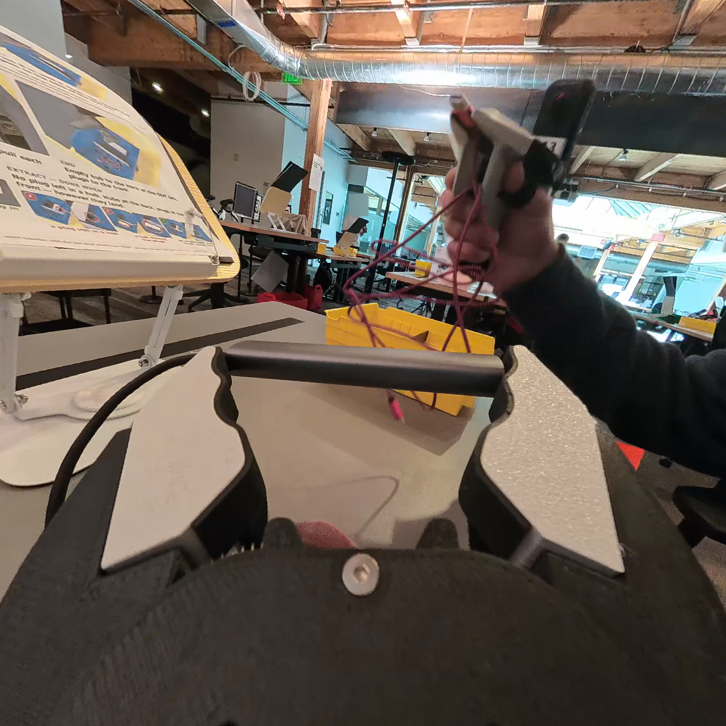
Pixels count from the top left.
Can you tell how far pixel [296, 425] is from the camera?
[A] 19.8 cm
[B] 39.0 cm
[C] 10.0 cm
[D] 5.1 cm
B
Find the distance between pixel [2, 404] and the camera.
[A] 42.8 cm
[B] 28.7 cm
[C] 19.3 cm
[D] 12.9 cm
B
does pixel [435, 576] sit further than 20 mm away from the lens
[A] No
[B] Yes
B
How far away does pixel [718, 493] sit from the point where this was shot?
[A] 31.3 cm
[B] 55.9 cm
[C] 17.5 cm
A
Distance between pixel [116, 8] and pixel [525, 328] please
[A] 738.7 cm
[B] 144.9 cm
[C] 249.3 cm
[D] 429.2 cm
A
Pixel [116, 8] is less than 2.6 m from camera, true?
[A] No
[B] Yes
A
